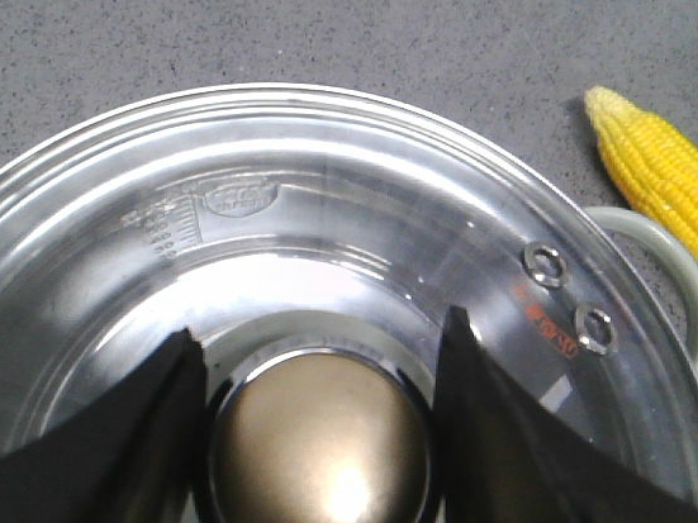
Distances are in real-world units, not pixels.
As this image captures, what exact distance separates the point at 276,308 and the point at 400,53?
226 millimetres

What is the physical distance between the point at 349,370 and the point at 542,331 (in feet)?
0.395

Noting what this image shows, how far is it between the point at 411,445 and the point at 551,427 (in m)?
0.028

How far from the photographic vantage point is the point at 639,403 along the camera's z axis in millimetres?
196

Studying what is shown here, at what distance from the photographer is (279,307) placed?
0.238m

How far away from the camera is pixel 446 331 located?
0.122 meters

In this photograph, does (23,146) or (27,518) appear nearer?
(27,518)

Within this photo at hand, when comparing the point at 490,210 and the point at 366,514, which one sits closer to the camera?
the point at 366,514

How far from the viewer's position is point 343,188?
21.5 cm

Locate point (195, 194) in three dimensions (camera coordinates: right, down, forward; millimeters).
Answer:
(-52, -23, 209)

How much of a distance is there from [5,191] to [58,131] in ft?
0.598

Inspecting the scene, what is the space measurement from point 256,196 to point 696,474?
0.523 ft

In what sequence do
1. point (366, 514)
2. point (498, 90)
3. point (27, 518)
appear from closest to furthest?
point (27, 518)
point (366, 514)
point (498, 90)

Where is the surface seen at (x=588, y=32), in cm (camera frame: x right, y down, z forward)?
(16.3, -15.6, 42.5)

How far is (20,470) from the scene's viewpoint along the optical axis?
7.1 centimetres

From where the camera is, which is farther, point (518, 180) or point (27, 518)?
point (518, 180)

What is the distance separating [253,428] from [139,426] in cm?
2.7

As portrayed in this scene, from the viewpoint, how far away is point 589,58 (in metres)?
0.417

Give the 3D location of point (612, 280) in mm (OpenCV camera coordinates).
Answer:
(83, 6, 200)

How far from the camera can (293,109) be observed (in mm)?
202

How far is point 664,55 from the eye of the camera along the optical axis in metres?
0.427

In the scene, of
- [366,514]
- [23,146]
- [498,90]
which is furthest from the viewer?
[498,90]

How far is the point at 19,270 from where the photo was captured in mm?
183
